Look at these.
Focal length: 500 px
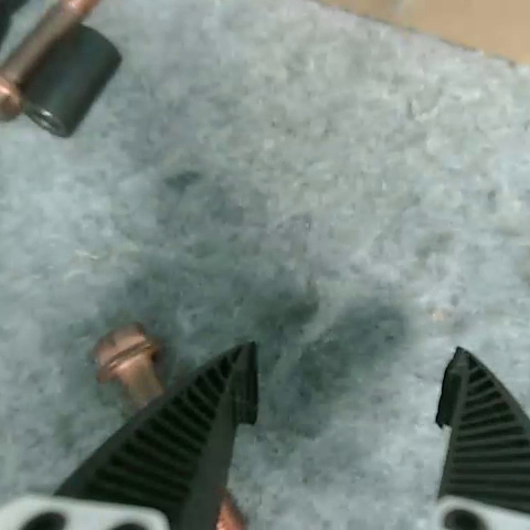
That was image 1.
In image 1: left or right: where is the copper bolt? left
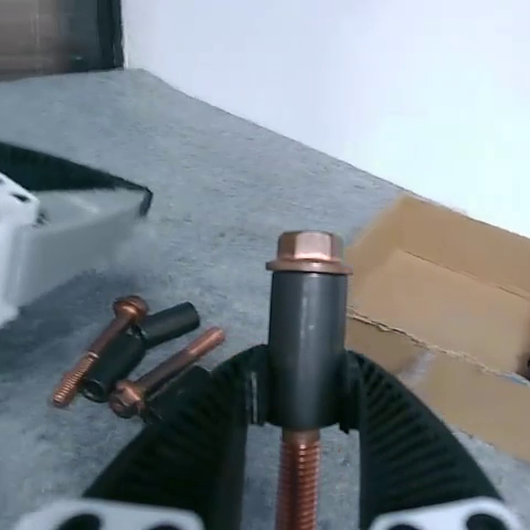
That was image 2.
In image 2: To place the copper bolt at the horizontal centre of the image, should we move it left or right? right
